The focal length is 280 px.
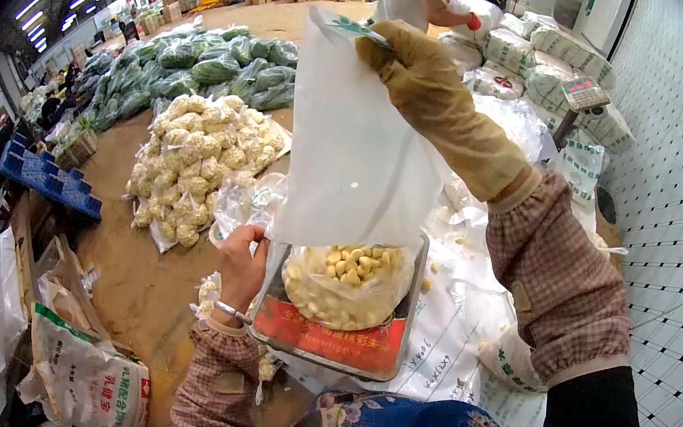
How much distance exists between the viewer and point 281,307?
1.629 ft

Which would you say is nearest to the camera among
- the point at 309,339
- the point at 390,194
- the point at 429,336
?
the point at 390,194

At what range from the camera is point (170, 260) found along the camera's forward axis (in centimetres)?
146.5

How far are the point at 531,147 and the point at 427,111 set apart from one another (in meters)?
0.873

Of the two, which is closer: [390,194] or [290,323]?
[390,194]

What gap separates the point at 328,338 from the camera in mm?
464

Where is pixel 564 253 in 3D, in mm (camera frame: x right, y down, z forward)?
(171, 24, 164)

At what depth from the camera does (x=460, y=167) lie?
0.200 metres

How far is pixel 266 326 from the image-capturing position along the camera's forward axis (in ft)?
1.545

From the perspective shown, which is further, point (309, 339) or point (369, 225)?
point (309, 339)

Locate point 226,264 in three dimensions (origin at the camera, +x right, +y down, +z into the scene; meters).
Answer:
(-0.139, 0.058, 0.313)

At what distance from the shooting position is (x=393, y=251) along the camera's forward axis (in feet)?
1.611

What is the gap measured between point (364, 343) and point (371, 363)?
1.54 inches

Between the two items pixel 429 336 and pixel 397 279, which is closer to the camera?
pixel 397 279

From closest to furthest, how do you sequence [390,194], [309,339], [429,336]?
[390,194], [309,339], [429,336]

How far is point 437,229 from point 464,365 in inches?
14.04

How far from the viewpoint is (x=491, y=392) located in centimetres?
45.7

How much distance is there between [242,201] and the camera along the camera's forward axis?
3.623 feet

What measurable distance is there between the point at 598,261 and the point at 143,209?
2.151 metres

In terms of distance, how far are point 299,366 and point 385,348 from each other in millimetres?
787

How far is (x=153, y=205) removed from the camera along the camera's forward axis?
144.5cm

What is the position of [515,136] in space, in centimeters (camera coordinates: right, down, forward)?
(57.8, -28.4, 79.3)

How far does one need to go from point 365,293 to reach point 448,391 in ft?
0.976
